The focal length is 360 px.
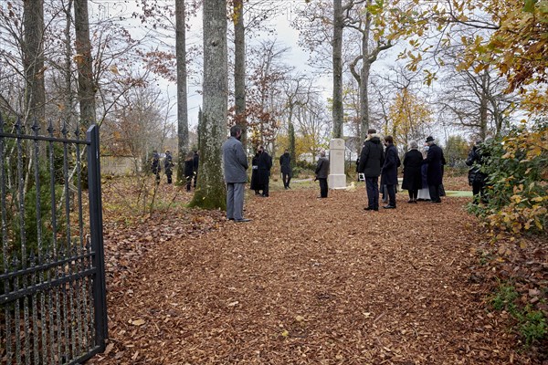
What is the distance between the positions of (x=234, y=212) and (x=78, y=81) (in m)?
4.65

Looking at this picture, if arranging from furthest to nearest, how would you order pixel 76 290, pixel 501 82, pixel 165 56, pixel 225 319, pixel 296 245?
1. pixel 501 82
2. pixel 165 56
3. pixel 296 245
4. pixel 225 319
5. pixel 76 290

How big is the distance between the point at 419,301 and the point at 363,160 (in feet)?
17.7

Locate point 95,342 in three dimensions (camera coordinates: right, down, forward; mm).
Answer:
(-1520, 1365, 3051)

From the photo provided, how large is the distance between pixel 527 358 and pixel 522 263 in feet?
5.39

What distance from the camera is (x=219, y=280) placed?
14.1ft

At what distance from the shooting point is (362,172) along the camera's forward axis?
8859mm

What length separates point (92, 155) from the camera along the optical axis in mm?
2857

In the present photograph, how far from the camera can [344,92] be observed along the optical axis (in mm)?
39594

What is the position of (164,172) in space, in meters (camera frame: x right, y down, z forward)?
(-2.25, -0.20, 7.38)

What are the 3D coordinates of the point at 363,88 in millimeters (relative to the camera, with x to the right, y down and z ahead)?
(5102, -5364, 20531)

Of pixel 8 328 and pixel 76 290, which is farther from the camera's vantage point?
pixel 76 290

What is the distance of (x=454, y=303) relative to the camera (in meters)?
3.68

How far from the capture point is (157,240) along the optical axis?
5.69 m

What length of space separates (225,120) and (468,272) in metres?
5.47

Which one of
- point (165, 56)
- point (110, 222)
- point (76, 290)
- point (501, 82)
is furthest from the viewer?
point (501, 82)

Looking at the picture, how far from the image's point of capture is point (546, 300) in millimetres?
3396

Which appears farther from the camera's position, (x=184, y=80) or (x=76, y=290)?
(x=184, y=80)

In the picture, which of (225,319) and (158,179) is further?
(158,179)

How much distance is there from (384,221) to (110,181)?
19.6 feet

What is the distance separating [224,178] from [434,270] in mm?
4700

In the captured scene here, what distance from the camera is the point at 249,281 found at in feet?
14.0

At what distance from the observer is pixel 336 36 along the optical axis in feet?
56.2
